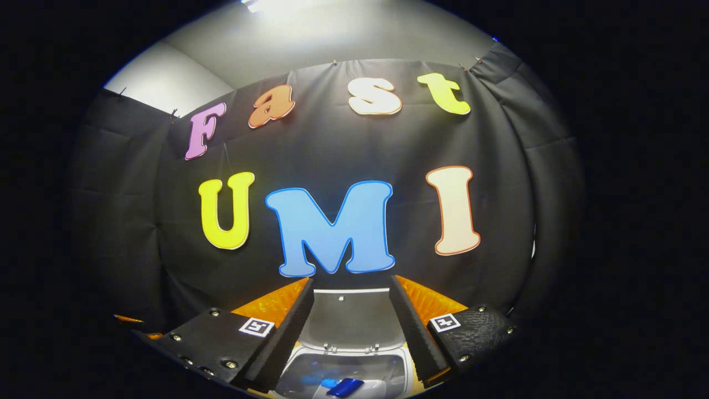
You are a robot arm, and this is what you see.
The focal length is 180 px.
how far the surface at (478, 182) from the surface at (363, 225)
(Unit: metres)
0.420
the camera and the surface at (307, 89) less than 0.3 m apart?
No
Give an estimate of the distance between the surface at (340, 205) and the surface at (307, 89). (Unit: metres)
0.523
